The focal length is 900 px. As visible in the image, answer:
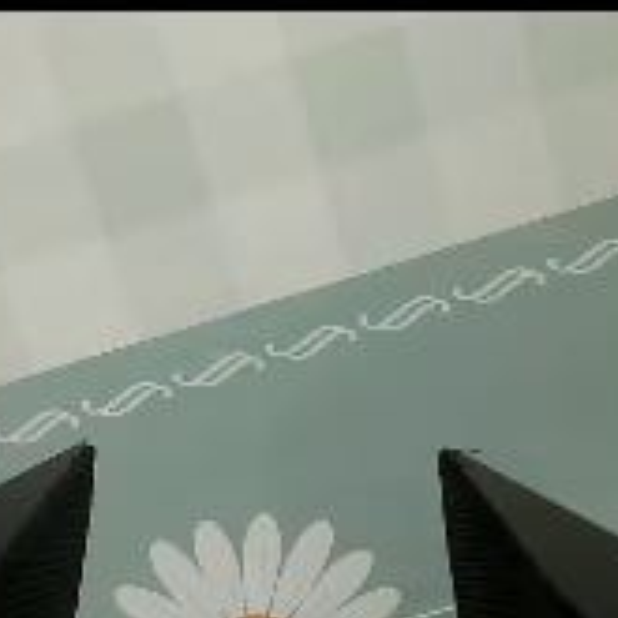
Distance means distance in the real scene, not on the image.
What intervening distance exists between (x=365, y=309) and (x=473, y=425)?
5.9 centimetres

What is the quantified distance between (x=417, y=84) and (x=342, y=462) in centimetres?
13.6

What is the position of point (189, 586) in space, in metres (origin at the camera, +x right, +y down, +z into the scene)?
(-0.045, 0.104, 0.332)

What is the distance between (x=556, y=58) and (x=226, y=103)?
0.369ft

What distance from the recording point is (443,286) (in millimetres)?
322

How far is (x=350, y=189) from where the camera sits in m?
0.313

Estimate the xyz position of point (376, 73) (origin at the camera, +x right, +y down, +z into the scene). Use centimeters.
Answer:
(2.3, -8.0, 30.7)

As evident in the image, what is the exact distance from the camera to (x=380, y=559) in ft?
1.101

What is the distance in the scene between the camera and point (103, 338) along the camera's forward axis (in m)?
0.316

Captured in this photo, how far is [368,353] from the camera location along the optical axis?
0.324 meters

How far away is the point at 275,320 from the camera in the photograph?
31.9cm

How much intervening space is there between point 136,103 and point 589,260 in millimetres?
167

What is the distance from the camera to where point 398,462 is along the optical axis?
33.0 cm

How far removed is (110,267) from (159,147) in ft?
0.147

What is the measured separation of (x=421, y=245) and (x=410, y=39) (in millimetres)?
69

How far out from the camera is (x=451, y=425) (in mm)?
330

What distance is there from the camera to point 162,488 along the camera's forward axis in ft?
1.069

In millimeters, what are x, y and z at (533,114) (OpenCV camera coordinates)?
(77, -67, 313)
